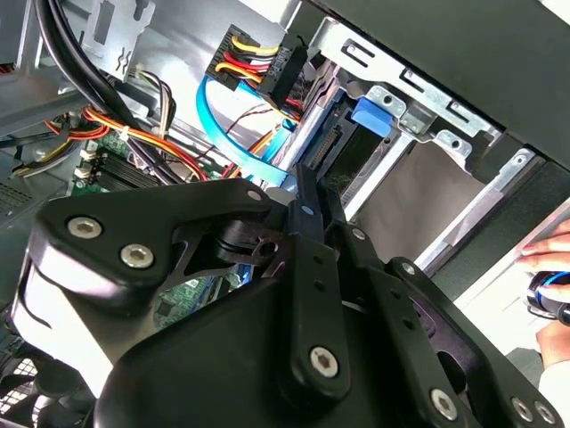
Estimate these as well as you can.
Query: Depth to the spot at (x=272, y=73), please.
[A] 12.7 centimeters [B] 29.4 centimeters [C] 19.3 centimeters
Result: A
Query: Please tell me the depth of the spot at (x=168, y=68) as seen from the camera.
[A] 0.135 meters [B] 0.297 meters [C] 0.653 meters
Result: B
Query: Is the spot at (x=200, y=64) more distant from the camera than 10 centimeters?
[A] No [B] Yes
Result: B
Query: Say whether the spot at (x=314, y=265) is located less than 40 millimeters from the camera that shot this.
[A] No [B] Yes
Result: A
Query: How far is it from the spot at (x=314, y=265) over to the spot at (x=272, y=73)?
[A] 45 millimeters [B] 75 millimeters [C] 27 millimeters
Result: B
